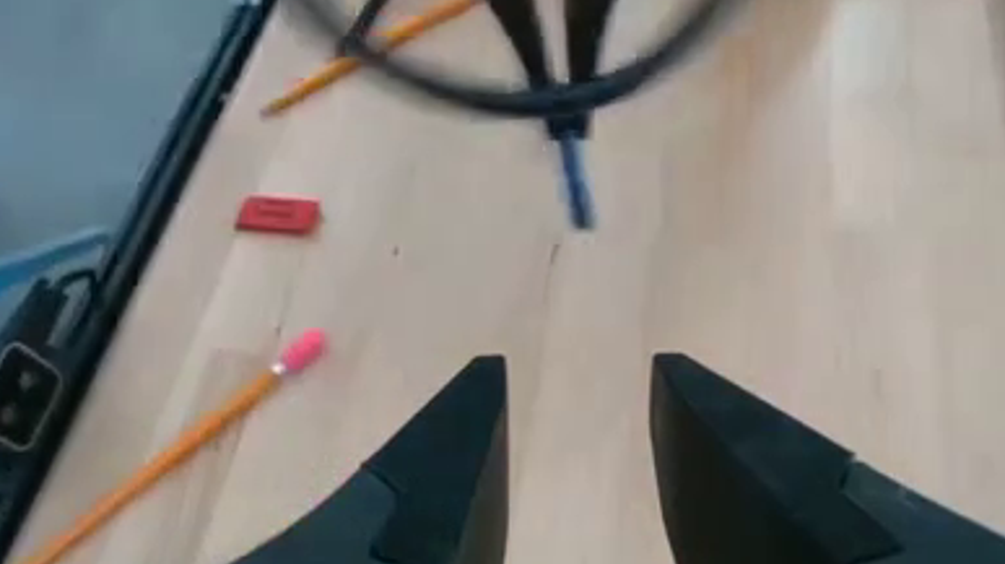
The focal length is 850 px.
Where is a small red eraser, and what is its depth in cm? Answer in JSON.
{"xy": [271, 214], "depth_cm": 49.2}
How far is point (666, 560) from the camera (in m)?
0.368
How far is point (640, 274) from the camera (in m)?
0.449
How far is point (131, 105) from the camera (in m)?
1.758
